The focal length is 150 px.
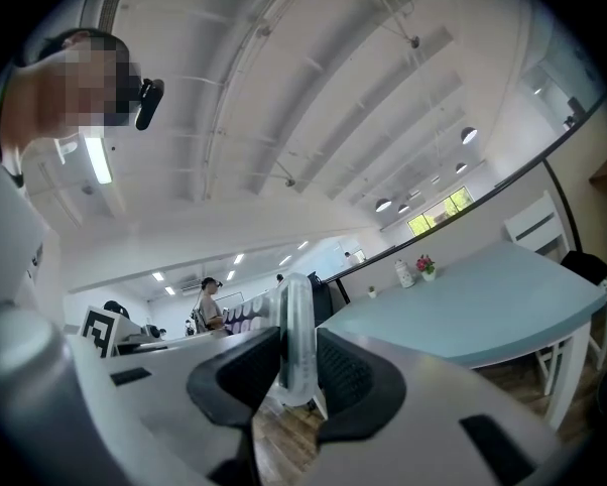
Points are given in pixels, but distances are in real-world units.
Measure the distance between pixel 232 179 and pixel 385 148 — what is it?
4087mm

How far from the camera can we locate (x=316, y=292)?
57.06 inches

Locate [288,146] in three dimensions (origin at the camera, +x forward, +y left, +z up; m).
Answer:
(2.731, 0.282, 1.907)

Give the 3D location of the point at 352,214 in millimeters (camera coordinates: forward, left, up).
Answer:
(5620, -1864, 1104)

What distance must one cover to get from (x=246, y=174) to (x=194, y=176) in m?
1.070

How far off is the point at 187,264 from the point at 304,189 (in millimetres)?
3433

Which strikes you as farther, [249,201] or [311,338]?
[249,201]

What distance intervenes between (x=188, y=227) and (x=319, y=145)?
323.7cm

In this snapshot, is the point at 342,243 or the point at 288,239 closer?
the point at 288,239

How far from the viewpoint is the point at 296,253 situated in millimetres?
5923

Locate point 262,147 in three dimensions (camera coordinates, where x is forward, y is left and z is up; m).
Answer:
(2.550, 0.755, 1.793)

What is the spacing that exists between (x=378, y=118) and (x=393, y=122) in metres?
0.589

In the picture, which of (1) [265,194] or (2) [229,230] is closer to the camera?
(2) [229,230]

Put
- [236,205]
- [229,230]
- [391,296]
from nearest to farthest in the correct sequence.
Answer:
[391,296] < [229,230] < [236,205]

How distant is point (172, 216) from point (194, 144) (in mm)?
1280

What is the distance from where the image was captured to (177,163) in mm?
1853

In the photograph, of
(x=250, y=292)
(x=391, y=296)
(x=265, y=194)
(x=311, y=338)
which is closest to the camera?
(x=311, y=338)

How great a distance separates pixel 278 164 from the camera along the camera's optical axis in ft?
9.606

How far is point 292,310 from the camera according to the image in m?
0.098

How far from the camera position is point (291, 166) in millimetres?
3403

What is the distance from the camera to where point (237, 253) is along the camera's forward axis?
269.5 centimetres

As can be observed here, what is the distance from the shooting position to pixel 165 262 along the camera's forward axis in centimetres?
184.2

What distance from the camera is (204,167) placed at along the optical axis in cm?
204.4
